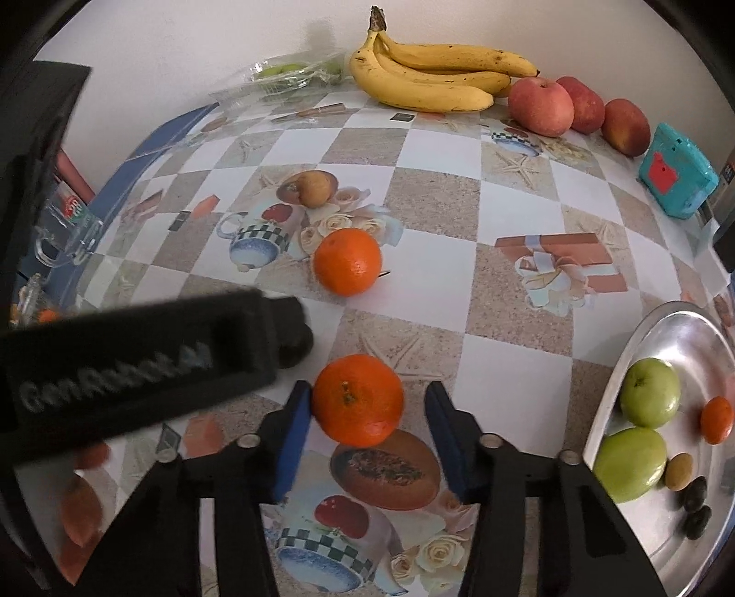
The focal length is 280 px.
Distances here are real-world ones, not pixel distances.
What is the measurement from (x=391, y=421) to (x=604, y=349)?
133mm

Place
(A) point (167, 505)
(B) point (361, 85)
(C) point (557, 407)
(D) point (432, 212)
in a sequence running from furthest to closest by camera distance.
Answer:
(B) point (361, 85)
(D) point (432, 212)
(C) point (557, 407)
(A) point (167, 505)

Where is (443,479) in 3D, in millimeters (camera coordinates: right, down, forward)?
(36, 76, 112)

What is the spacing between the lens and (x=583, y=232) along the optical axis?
153 mm

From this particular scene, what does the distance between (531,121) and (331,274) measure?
0.255 metres

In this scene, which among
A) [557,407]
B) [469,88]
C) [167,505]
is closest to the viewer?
[167,505]

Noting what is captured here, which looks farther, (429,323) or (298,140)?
(298,140)

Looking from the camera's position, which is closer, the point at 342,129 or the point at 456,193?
the point at 456,193

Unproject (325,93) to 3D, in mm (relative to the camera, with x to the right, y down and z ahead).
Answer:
(-55, -304, 295)

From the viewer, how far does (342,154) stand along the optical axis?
0.213 metres

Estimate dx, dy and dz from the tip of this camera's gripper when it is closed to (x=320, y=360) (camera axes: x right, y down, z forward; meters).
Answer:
(-0.025, -0.013, 0.016)

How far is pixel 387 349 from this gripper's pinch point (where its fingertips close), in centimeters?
2.6

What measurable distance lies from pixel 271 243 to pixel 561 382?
19.9 centimetres

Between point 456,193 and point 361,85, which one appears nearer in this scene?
point 456,193

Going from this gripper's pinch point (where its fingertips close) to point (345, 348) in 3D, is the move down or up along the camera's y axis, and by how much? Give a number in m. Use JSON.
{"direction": "up", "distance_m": 0.019}

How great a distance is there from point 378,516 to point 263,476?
71 millimetres

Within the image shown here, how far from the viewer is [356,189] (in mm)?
192

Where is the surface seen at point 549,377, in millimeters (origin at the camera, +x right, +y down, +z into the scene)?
(96, 32, 123)

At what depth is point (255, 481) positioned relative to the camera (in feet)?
0.215

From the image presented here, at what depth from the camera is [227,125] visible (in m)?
0.298

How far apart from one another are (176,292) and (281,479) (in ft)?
0.577

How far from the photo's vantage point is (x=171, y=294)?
0.180 m

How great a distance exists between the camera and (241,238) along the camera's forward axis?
19.1 cm

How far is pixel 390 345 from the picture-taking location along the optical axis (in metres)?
0.143

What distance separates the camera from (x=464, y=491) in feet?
0.213

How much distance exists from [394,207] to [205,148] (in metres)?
0.280

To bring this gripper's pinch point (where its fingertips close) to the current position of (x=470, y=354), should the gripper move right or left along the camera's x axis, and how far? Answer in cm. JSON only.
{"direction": "right", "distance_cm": 5.2}
